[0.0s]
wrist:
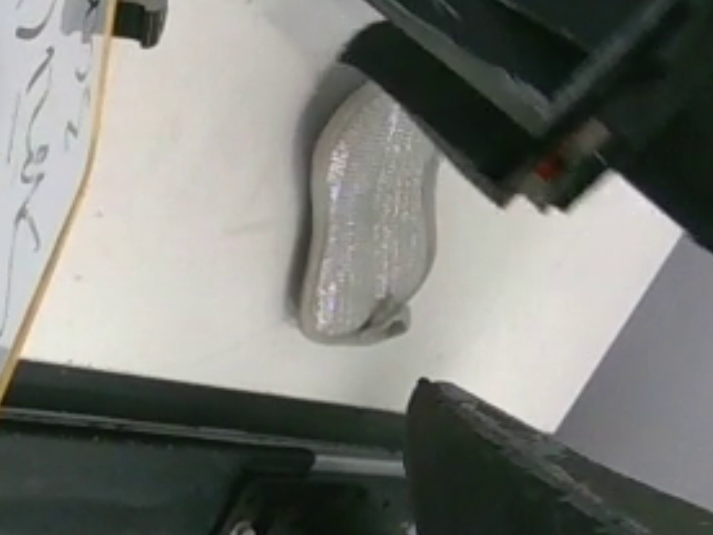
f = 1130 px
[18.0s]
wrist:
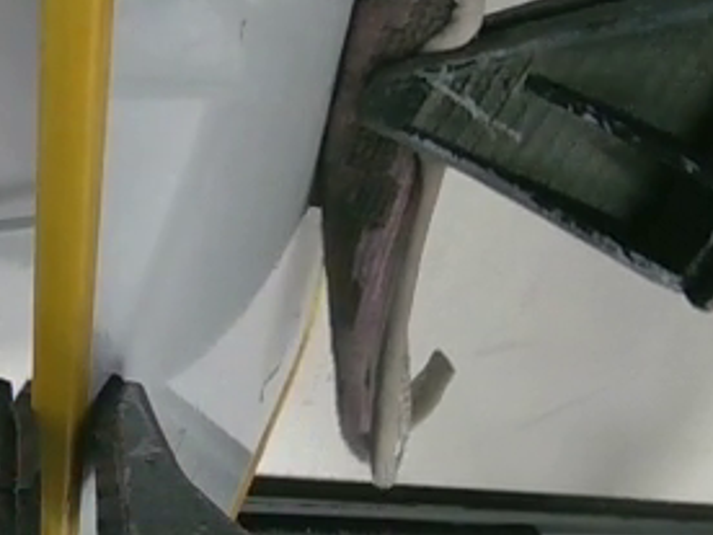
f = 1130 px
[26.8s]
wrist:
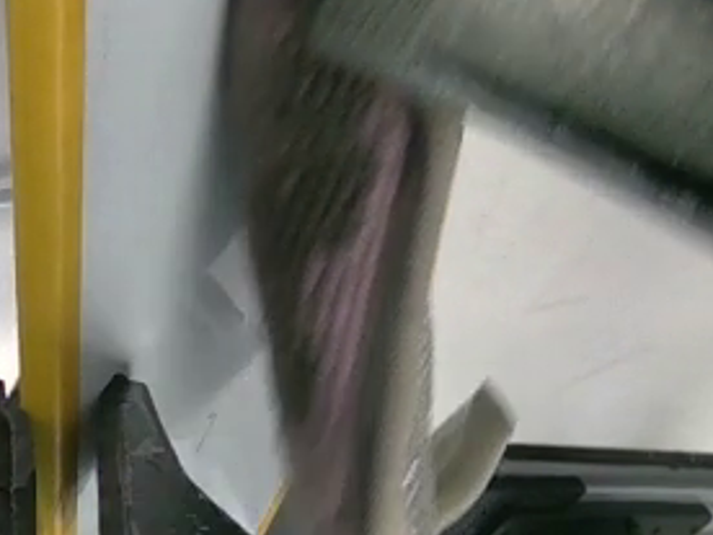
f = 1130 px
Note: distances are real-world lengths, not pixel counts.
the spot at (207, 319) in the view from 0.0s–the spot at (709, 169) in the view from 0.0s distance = 240 mm
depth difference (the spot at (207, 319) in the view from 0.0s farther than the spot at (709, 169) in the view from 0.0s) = 159 mm
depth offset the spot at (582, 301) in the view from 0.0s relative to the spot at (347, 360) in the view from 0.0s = 163 mm
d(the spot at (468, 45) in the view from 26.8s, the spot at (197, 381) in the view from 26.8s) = 61 mm
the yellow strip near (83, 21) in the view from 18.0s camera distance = 89 mm
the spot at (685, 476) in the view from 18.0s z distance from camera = 687 mm
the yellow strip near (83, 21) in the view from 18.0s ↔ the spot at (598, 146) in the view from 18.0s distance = 181 mm
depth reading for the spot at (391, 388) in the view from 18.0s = 281 mm
